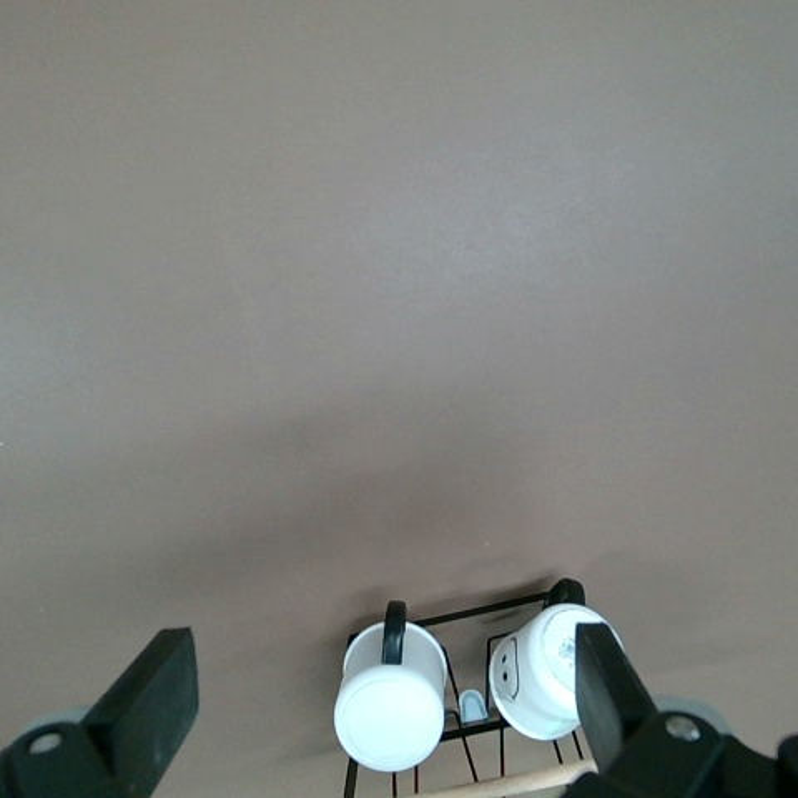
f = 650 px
What is the distance that the fingertips are from the cup @ (389, 699)?
(a) 57 inches
(b) 29 inches
(c) 8 inches
(d) 15 inches

d

